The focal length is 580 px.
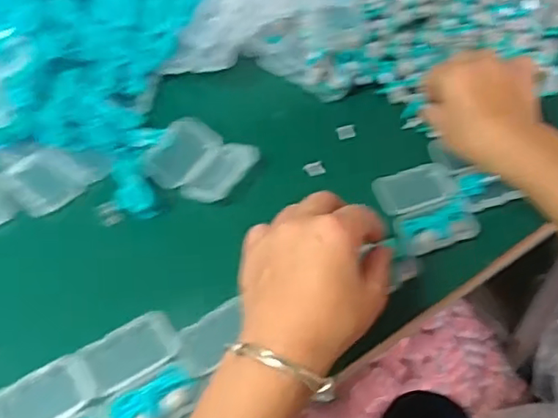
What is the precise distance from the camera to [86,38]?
53.4cm

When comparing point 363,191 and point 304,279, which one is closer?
point 304,279

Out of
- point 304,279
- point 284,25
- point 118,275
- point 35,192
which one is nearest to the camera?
point 304,279

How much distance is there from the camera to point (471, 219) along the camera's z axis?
43.6cm

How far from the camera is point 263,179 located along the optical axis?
1.587 feet

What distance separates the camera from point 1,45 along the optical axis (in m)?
0.512

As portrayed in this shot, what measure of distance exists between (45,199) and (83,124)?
0.226 feet

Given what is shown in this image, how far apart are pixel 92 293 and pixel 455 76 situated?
30.7 centimetres

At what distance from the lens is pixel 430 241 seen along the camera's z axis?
1.390ft

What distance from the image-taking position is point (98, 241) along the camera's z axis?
463 millimetres

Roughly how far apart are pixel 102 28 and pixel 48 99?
75mm

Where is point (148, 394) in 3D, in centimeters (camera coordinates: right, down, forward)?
(-7.8, 11.6, 37.6)

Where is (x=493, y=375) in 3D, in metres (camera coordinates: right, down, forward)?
(0.395, 0.307, 1.009)

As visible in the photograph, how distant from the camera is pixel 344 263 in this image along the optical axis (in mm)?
310

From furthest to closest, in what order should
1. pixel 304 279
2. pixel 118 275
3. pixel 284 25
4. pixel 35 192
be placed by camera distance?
pixel 284 25 → pixel 35 192 → pixel 118 275 → pixel 304 279

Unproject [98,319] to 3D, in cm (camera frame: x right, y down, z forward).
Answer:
(-12.1, 7.8, 43.2)

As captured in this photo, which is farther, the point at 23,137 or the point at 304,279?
the point at 23,137

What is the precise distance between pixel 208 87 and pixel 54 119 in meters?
0.123

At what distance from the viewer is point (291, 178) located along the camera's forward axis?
48.5 centimetres

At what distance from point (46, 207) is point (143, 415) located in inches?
7.66

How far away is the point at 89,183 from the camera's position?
0.498m

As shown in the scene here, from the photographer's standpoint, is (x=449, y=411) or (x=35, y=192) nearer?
(x=35, y=192)

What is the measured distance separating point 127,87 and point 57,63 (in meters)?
0.054
